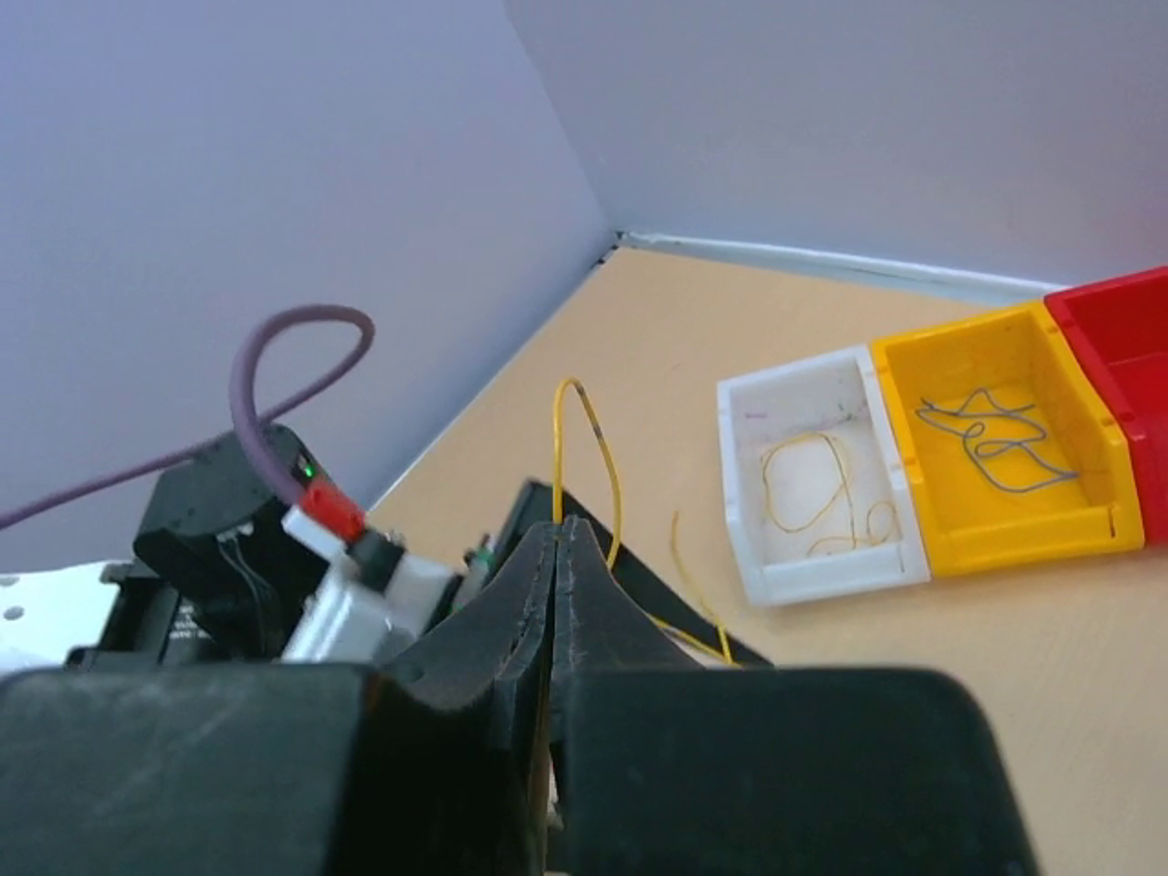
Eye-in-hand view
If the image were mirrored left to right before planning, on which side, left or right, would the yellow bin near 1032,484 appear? left
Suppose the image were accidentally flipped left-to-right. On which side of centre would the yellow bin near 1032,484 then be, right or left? left
